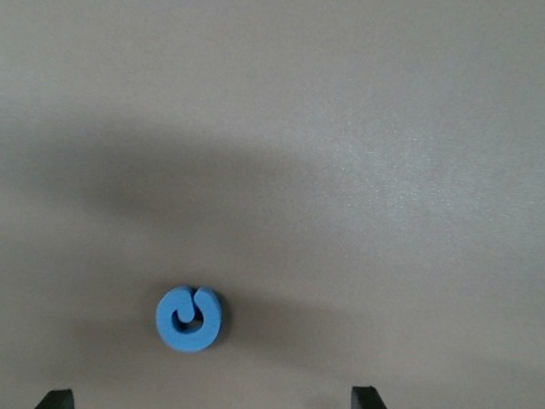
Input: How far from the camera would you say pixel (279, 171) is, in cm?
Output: 22.4
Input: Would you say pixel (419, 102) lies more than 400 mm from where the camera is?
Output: No.
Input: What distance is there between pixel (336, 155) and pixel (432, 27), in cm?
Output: 7.2
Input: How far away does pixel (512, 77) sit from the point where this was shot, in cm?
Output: 22.0
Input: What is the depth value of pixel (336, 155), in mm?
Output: 223
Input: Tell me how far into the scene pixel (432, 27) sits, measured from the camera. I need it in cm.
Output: 21.9
